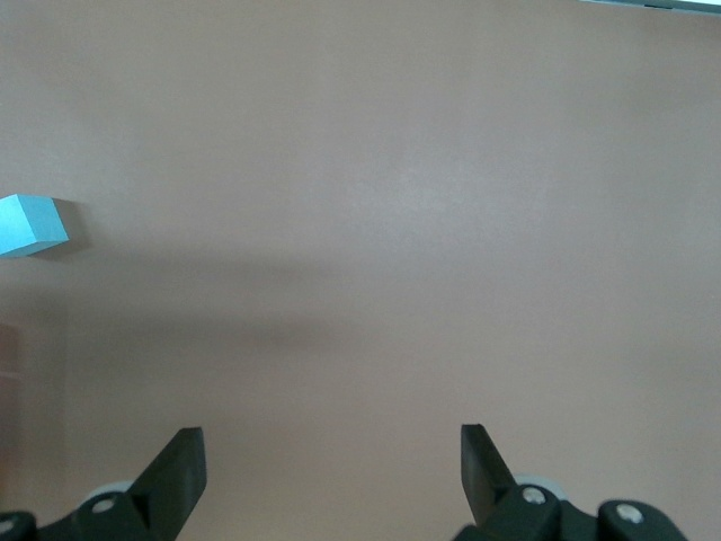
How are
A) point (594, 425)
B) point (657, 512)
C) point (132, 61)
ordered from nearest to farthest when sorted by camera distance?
point (657, 512), point (132, 61), point (594, 425)

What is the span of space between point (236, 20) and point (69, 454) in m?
0.614

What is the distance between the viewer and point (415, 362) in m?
0.590

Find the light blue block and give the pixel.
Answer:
[33,223]

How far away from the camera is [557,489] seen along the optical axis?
613 mm

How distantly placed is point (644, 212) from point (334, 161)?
418 mm

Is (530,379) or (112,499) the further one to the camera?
(530,379)

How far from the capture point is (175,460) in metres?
0.126

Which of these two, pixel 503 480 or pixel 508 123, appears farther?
pixel 508 123

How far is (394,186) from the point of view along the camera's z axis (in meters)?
0.566

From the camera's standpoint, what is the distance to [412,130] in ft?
1.834

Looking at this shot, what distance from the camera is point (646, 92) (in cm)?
56.1

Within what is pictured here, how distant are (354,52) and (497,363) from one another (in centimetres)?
44.8

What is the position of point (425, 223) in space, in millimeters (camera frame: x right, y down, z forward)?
(81, -64, 571)

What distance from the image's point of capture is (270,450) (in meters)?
0.597

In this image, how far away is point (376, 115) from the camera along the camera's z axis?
556 mm

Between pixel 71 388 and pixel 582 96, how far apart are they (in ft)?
2.552

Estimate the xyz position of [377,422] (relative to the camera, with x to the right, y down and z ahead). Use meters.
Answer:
(0.020, 0.205, 0.597)
